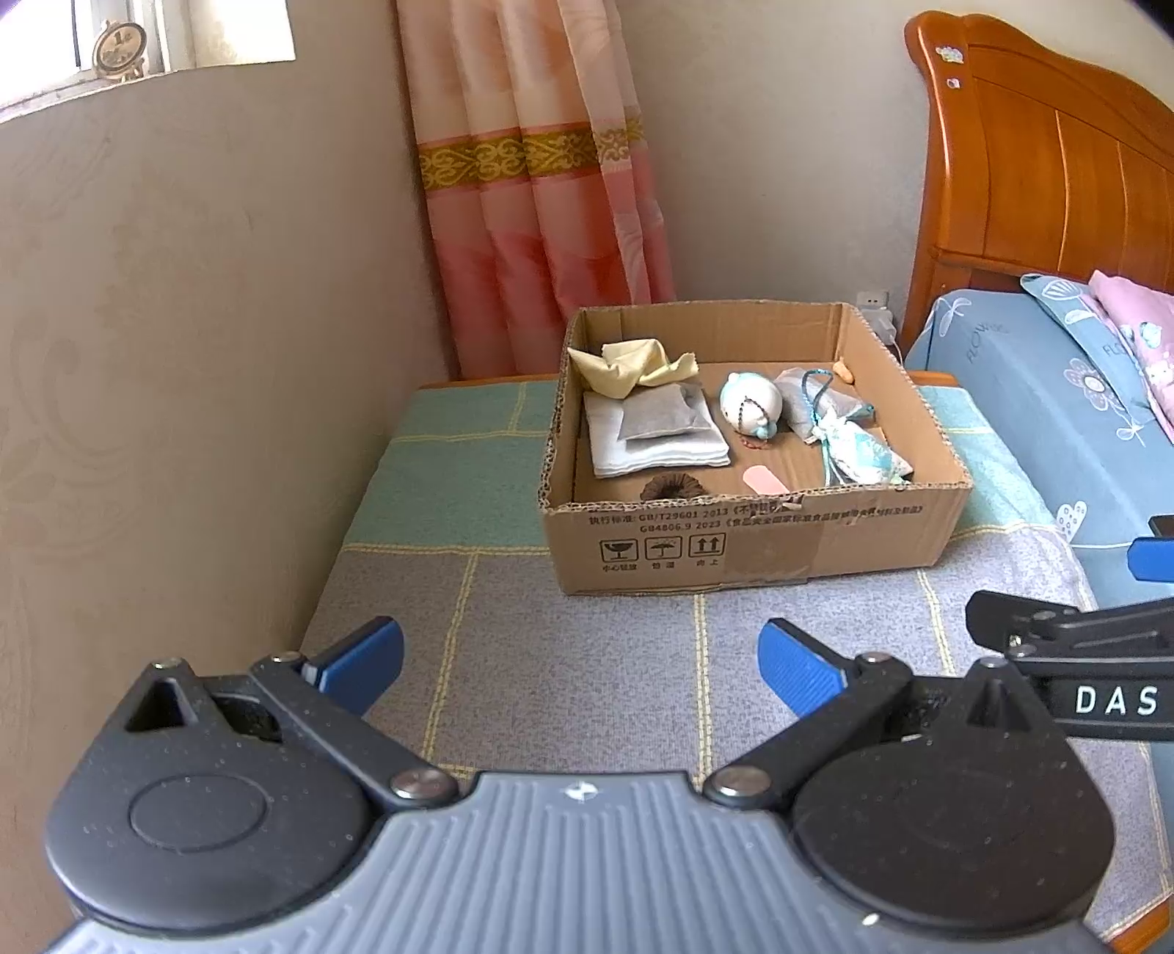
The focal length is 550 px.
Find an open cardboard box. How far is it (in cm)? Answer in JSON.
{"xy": [742, 539], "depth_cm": 29.0}
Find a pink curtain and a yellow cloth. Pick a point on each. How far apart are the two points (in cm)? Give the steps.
Pink curtain: at (543, 197), depth: about 62.9 cm
Yellow cloth: at (630, 366), depth: about 41.0 cm
Offset in the image plane: about 29.6 cm
Depth offset = 62.9 - 41.0 = 21.9 cm
Distance = sqrt(offset in the image plane^2 + depth offset^2) = sqrt(29.6^2 + 21.9^2) = 36.8 cm
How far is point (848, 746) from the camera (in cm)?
6.8
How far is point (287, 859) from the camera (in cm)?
4.2
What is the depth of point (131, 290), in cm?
19.5
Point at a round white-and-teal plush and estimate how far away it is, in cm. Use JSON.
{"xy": [749, 406], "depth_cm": 36.9}
